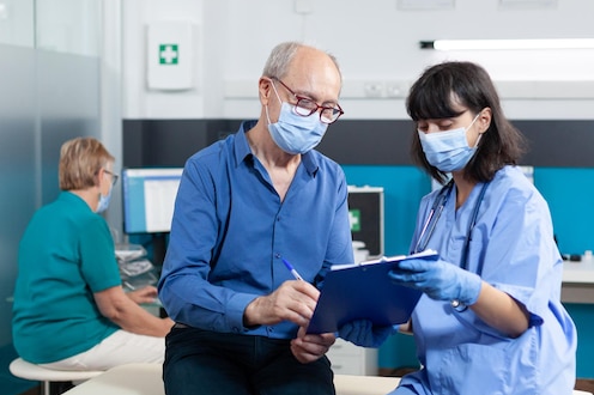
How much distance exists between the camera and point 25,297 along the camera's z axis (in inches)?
130

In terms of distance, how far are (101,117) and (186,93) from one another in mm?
423

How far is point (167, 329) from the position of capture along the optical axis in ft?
11.2

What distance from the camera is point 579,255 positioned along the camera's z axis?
14.2ft

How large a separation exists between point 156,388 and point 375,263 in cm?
95

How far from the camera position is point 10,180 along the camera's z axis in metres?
3.76

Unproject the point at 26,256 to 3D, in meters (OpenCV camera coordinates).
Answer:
(-0.93, 0.20, 3.30)

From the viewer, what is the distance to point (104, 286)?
10.8 ft

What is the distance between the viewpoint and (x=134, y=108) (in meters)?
4.55

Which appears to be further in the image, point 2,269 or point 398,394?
point 2,269

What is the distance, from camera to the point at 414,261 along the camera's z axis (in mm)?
1751

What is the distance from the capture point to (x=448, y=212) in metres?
2.15

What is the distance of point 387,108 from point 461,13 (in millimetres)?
573

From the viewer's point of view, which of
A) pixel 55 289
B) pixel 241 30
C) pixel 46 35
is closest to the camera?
pixel 55 289

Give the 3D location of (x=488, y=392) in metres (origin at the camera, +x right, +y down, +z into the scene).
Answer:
(0.38, 0.39, 1.92)

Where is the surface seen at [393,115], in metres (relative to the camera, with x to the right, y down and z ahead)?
(0.47, -0.40, 4.65)

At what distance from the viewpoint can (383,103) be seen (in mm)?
4661

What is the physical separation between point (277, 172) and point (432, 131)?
1.38 feet

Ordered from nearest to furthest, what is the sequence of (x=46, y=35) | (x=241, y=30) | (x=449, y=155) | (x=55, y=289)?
(x=449, y=155) < (x=55, y=289) < (x=46, y=35) < (x=241, y=30)

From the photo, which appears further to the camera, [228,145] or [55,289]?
[55,289]

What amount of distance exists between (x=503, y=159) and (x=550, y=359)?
45cm

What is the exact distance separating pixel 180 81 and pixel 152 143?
342 mm

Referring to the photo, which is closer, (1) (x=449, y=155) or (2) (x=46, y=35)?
(1) (x=449, y=155)
